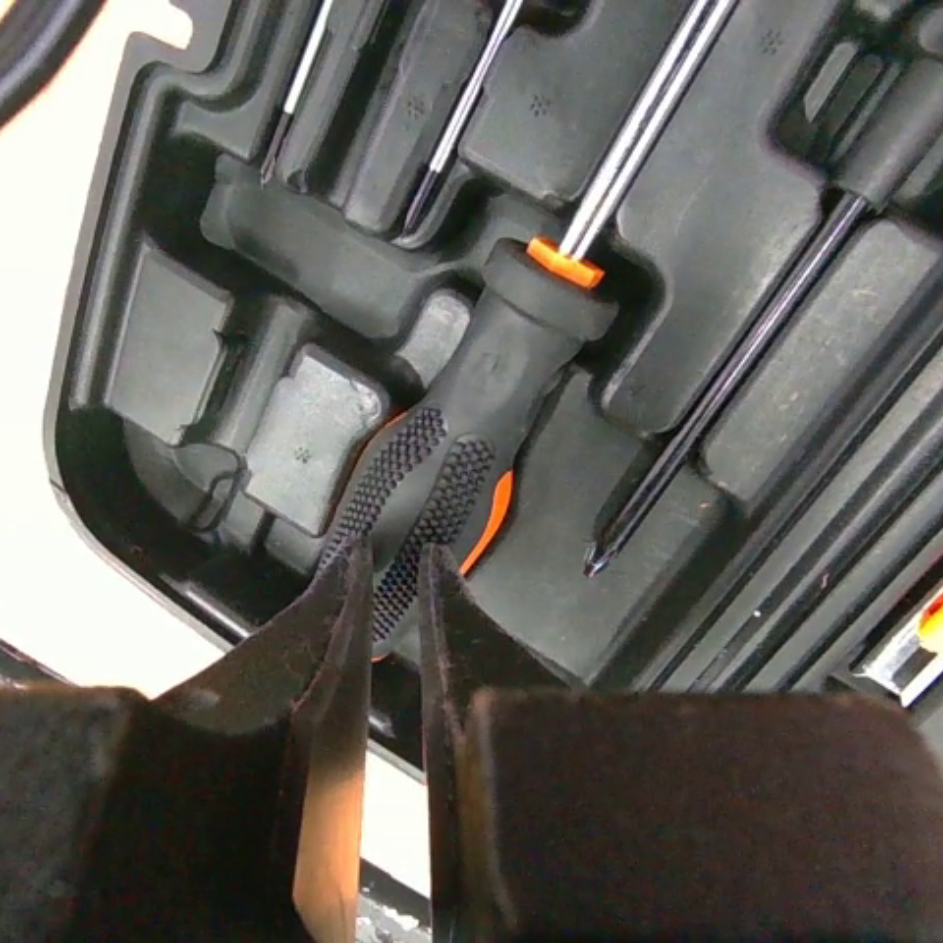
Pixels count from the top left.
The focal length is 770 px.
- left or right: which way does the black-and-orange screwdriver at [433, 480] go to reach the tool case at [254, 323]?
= left
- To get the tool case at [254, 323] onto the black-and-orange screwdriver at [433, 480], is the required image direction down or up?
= down
